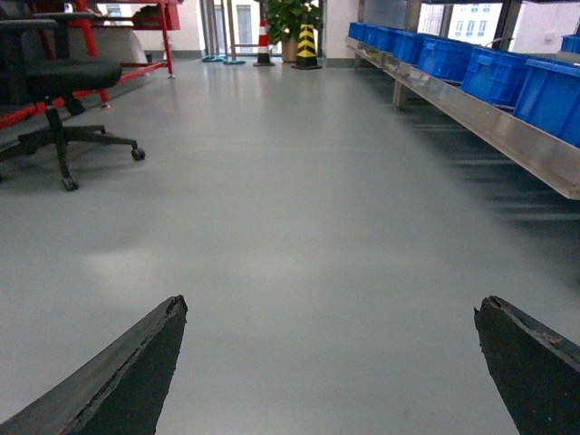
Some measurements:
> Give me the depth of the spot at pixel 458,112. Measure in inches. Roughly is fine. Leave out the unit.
53
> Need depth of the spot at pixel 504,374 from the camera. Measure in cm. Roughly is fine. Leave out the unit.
9
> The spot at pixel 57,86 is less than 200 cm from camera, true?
Yes
